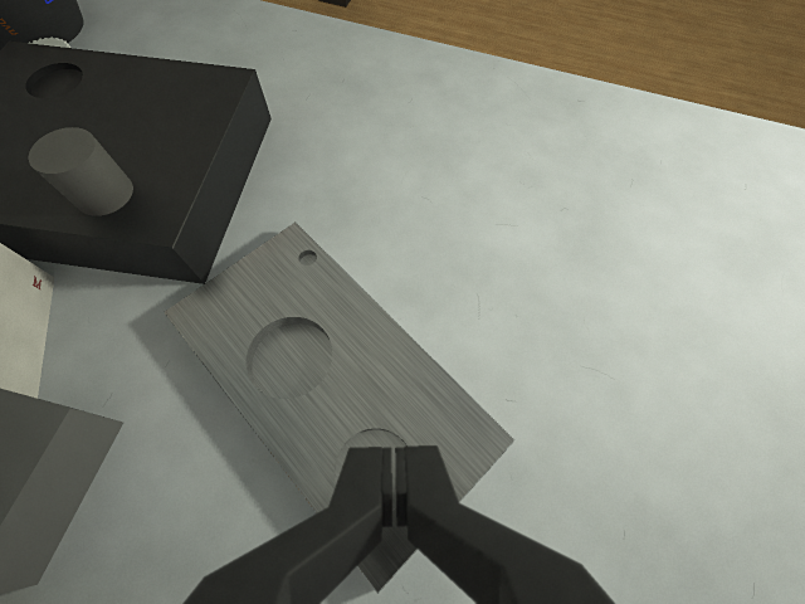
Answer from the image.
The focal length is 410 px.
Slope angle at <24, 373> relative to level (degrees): 90°
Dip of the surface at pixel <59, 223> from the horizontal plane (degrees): 0°
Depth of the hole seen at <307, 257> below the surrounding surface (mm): 5 mm
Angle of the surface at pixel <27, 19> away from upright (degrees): 9°
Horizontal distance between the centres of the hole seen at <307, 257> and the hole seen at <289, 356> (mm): 62 mm
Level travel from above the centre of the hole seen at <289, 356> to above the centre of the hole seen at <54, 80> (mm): 248 mm
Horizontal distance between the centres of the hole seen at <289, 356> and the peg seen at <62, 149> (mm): 138 mm
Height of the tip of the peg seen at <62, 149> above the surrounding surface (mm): 33 mm
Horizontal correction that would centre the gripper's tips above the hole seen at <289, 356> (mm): 83 mm
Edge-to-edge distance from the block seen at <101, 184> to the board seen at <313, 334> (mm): 9 mm
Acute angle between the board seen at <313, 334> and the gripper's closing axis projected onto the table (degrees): 48°
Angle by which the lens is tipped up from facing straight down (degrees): 25°
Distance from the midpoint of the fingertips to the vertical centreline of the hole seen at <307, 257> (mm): 133 mm
